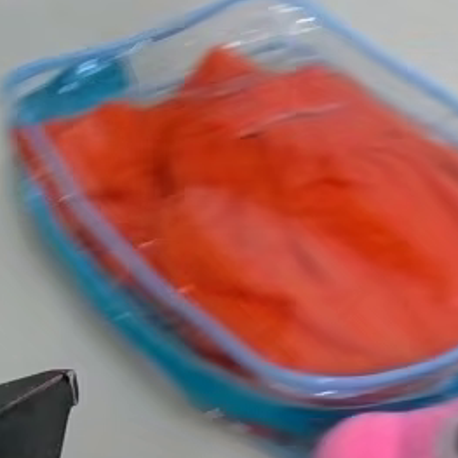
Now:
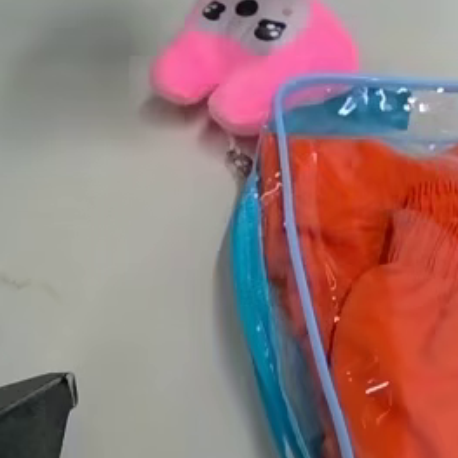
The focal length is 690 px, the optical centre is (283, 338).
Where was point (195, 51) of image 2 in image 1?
hidden
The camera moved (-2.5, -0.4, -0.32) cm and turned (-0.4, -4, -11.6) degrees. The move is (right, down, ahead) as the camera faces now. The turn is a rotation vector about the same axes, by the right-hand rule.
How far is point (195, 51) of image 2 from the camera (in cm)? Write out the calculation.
Same point in image 1: hidden, so can't triangulate
Estimated depth ~ 32.5 cm
